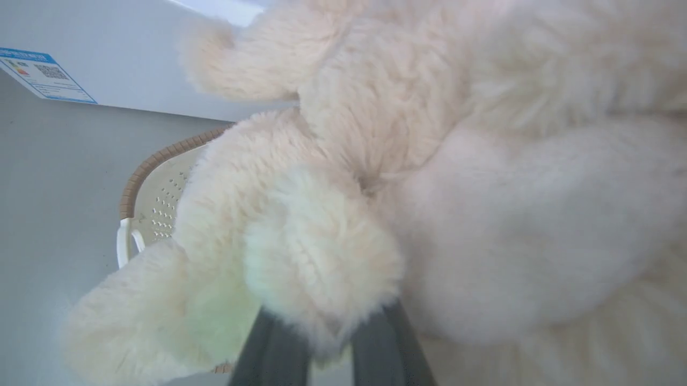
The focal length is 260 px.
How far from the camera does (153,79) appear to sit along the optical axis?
33.7cm

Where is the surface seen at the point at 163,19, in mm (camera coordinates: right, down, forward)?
(-168, -163, 247)

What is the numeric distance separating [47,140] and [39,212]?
10.7cm

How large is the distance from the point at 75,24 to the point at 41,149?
0.726ft

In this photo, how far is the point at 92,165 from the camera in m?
0.377

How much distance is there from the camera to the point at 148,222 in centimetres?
26.3

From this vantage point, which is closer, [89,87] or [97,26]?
[97,26]

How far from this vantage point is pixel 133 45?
0.926ft

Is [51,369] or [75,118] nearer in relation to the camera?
[51,369]

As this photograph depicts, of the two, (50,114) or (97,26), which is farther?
(50,114)

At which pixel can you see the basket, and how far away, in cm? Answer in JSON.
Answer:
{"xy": [155, 187], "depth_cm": 27.2}

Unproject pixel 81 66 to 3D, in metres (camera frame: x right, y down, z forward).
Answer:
(-0.324, -0.154, 0.319)

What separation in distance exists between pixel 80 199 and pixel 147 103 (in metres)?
0.167

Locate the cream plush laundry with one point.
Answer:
(429, 177)

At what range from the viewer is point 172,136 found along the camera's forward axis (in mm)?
415

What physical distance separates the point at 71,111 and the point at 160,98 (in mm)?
147

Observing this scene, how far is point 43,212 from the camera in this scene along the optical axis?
0.347 meters

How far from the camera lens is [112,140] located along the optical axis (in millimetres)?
392

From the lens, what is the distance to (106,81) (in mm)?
347
